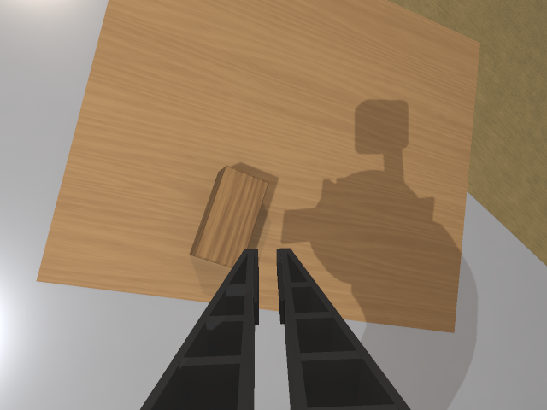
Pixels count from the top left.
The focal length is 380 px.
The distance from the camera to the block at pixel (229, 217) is eleven inches.
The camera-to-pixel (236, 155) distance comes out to twelve inches.
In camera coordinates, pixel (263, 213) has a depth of thirteen inches.
